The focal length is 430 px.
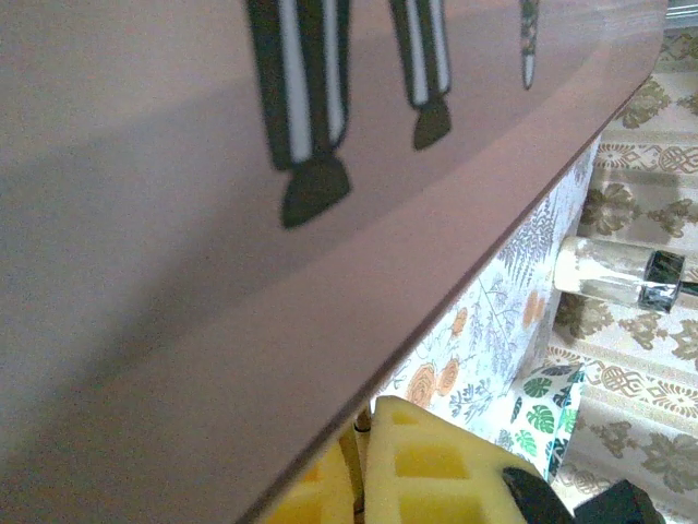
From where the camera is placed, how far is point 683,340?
0.50 metres

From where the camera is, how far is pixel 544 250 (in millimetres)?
417

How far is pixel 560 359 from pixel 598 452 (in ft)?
0.40

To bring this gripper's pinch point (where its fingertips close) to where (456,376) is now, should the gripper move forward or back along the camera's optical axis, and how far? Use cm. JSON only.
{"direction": "forward", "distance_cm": 20.4}

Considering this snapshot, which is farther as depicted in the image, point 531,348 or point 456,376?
point 531,348

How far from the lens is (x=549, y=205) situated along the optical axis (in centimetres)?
39.7

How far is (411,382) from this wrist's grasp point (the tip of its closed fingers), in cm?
15.6

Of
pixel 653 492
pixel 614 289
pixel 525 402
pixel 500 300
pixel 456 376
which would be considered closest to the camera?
pixel 456 376

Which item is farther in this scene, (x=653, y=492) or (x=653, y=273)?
(x=653, y=492)

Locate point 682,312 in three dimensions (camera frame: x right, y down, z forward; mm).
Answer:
(392, 59, 500)

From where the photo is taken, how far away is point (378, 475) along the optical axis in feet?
0.21

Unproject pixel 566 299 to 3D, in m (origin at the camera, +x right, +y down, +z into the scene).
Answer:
(0.291, 0.050, 0.576)

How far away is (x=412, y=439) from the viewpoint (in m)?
0.07

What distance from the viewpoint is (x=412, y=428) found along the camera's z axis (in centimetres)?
7.5

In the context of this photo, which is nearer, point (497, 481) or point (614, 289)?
point (497, 481)

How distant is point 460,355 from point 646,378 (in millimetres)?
367

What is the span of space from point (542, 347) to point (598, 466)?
0.18 metres

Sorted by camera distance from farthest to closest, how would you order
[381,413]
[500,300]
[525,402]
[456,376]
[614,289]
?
[614,289] → [525,402] → [500,300] → [456,376] → [381,413]

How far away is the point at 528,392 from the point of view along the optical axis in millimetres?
398

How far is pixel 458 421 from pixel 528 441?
10.1cm

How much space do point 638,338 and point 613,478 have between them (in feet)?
0.58

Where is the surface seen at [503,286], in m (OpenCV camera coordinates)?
(0.120, 0.019, 0.337)

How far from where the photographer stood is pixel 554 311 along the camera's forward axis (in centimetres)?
51.9

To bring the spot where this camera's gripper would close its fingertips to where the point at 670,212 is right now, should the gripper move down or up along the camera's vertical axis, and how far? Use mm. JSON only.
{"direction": "up", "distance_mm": 96}

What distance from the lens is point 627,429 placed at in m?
0.52

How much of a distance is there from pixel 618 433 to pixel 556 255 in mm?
253

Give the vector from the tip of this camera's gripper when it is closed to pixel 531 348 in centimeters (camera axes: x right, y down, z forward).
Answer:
(19.5, 6.0, 37.2)
